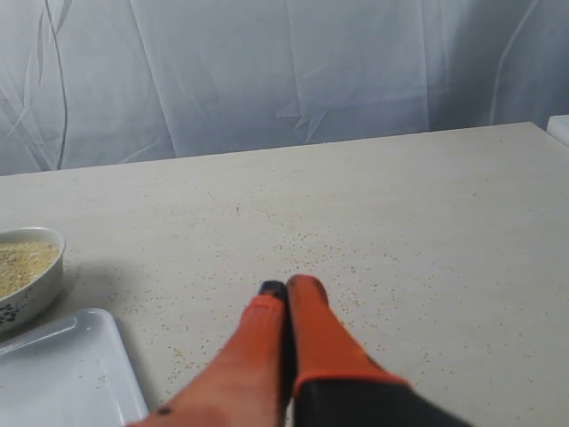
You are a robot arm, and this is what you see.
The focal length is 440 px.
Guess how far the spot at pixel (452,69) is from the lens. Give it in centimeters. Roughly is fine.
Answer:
About 73 cm.
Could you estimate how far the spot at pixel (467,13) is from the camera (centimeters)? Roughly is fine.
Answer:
Its depth is about 68 cm.
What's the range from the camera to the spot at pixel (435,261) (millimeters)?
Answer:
419 mm from the camera.
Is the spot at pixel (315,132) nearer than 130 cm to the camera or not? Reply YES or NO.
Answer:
YES
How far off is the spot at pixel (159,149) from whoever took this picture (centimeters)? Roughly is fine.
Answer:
Close to 81 cm.
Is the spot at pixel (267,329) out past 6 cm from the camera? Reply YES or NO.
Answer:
YES
